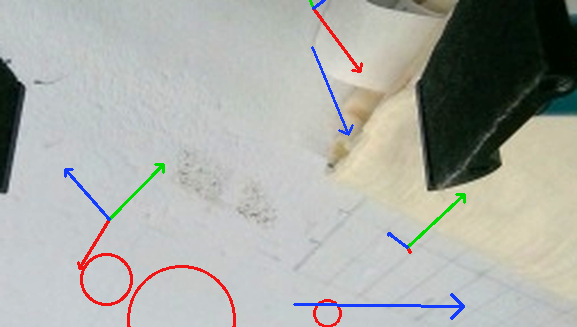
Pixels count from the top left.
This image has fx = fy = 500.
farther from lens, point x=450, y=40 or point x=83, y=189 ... Point x=83, y=189.
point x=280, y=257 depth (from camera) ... 24 cm.
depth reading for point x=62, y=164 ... 21 cm.
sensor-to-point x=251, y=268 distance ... 25 cm.
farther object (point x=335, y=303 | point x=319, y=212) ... Point x=335, y=303.
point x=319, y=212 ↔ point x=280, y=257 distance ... 4 cm.
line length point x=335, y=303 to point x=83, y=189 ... 14 cm.
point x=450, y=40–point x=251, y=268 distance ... 18 cm.
